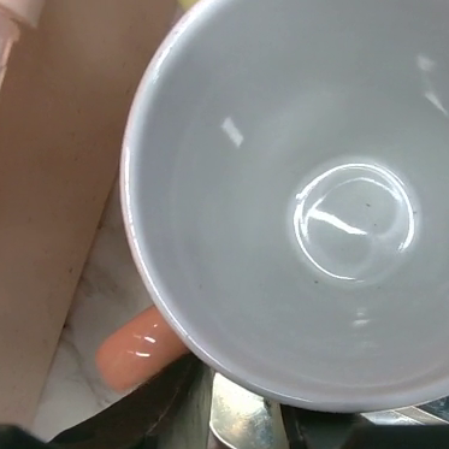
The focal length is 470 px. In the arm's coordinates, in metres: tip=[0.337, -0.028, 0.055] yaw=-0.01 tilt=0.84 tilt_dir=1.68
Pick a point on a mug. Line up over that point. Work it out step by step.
Mug: pixel (361, 173)
Going straight down, the gripper lands at: (259, 330)
Gap right in the picture ≈ 0.038 m
Gap up in the picture ≈ 0.058 m
Picture right, in the arm's axes = (cos(yaw), sin(yaw)) = (cos(-0.01), sin(-0.01)) = (1.000, -0.010)
Picture up, in the arm's axes = (-sin(yaw), cos(yaw)) = (0.010, 1.000)
Move = gap right * picture right + gap up * picture up = 0.038 * (1.000, -0.010) + 0.058 * (0.010, 1.000) = (0.039, 0.058) m
Goal = tip + move = (0.337, -0.028) + (0.039, 0.058) = (0.376, 0.030) m
Length of the move = sqrt(0.039^2 + 0.058^2) = 0.070 m
Lined up before the move (within 0.02 m)? 0.070 >= 0.02, so no
